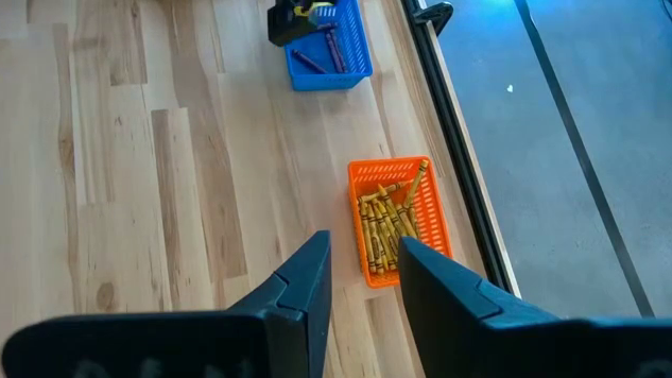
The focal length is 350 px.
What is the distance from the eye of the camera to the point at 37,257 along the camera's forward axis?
374 mm

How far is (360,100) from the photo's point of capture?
1.696ft

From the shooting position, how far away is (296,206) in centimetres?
45.2

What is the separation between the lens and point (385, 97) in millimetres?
528

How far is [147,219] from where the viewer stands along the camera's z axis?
1.341 ft

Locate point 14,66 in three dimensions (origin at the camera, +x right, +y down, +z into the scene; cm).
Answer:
(-39.4, -15.0, 42.3)

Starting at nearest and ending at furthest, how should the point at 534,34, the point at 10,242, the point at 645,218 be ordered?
1. the point at 10,242
2. the point at 645,218
3. the point at 534,34

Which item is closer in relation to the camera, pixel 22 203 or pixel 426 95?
pixel 22 203

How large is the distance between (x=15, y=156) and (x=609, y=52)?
2688 millimetres

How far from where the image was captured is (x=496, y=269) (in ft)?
1.563

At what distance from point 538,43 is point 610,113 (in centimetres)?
55.7

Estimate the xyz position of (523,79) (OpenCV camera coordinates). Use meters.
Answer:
(0.997, -0.583, 1.804)

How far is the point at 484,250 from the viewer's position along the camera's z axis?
0.486 metres

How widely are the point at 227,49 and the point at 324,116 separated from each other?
0.168 meters

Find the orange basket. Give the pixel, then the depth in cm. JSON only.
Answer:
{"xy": [403, 167], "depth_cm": 44.8}

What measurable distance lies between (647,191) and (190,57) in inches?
89.05

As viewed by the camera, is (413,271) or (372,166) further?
(372,166)

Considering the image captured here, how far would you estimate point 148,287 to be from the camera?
0.390 meters
